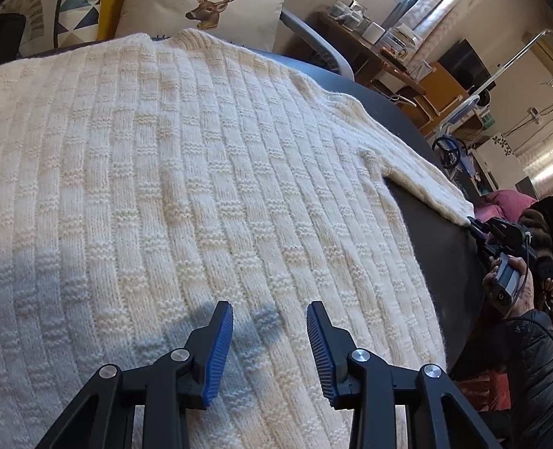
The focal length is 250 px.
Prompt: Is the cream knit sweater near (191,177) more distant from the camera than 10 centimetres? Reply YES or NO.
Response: YES.

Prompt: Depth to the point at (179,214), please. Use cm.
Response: 13.9

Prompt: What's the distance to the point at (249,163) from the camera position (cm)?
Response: 18.2

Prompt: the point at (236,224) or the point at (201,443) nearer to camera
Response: point at (201,443)

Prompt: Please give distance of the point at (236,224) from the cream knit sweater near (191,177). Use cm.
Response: 4.4

